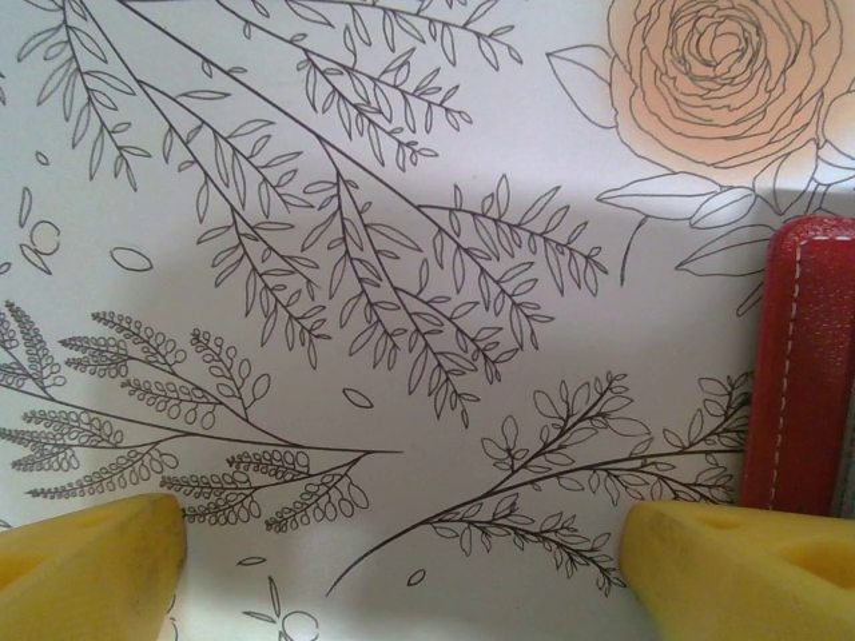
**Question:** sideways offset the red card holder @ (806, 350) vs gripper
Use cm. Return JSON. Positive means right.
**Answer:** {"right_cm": 5.5}

